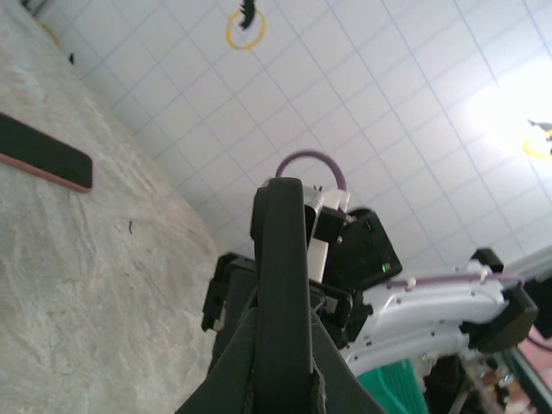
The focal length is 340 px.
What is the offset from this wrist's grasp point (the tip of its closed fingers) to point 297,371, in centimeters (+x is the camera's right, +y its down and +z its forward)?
(0.3, -0.4, -3.6)

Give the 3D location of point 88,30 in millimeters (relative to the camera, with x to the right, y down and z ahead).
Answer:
(-372, -355, 666)

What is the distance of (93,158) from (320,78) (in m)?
0.432

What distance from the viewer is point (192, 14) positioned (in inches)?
24.99

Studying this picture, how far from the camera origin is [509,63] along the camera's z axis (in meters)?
0.610

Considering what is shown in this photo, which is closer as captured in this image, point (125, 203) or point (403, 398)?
point (125, 203)

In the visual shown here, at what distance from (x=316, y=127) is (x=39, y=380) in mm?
586

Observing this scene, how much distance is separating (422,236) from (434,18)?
1.430 feet

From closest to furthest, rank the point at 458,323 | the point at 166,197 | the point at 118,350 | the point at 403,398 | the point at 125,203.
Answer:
1. the point at 118,350
2. the point at 458,323
3. the point at 125,203
4. the point at 166,197
5. the point at 403,398

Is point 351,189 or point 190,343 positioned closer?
point 190,343

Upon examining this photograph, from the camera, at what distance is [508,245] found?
74.5 cm

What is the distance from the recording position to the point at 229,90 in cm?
68.1

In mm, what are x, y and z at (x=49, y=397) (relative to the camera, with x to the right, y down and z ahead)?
(-212, 177, 315)

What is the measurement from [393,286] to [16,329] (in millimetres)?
389

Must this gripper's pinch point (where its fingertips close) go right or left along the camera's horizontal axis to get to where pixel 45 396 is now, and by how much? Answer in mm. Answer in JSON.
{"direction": "left", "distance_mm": 216}

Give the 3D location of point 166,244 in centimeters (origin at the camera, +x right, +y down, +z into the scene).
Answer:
(-18.4, 6.1, 57.6)

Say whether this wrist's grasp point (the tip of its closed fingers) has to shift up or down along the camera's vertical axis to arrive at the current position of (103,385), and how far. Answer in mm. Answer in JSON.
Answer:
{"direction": "down", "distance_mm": 158}

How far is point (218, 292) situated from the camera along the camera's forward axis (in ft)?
0.823

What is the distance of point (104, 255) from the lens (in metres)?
0.454

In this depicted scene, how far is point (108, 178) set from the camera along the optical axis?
0.543 meters

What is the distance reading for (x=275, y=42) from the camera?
25.16 inches

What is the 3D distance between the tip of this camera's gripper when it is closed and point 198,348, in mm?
462

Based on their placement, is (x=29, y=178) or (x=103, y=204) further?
(x=103, y=204)

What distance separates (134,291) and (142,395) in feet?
0.435

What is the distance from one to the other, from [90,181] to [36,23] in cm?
35.4

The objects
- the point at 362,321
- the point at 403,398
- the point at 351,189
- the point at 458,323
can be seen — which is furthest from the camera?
the point at 403,398

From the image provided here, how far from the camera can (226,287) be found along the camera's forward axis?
24.6 cm
